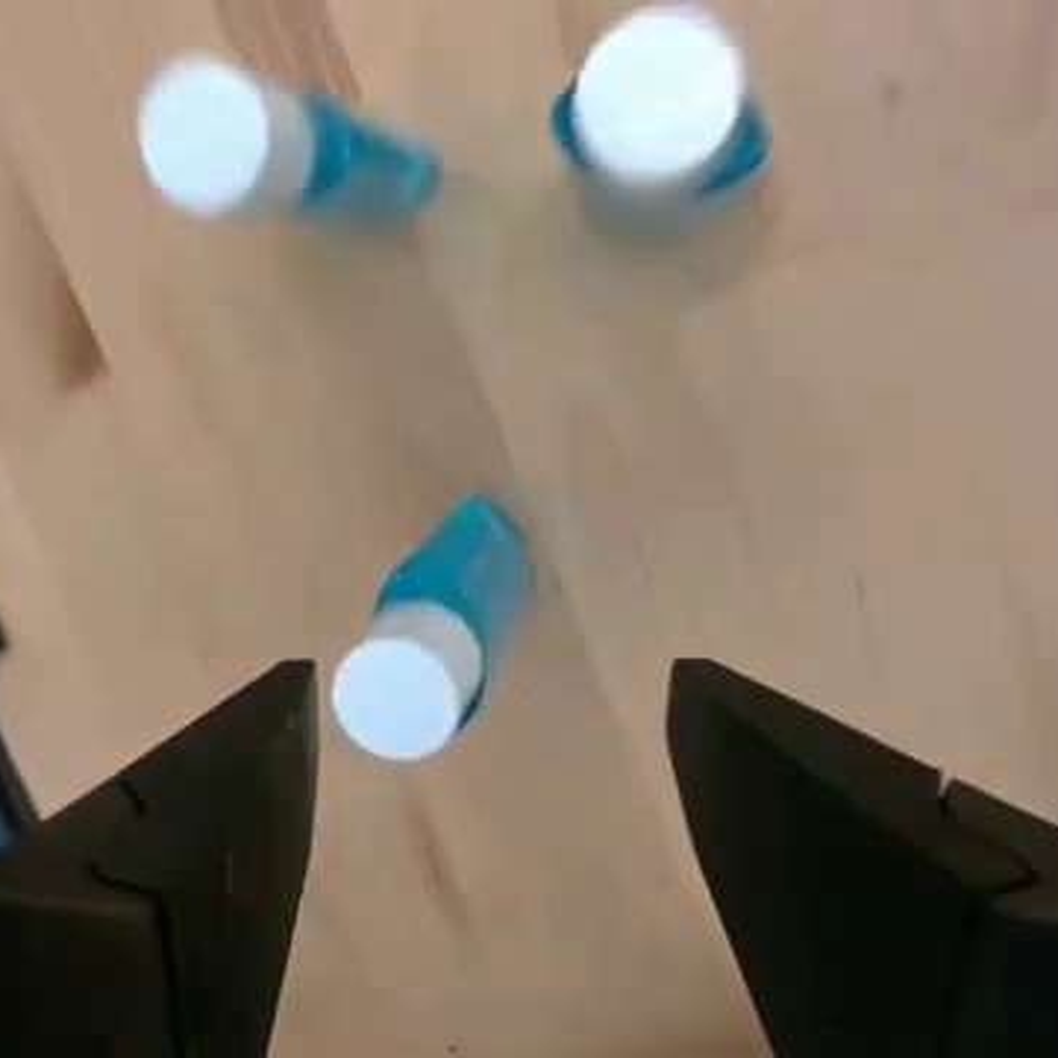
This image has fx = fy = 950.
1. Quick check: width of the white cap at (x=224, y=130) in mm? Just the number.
27
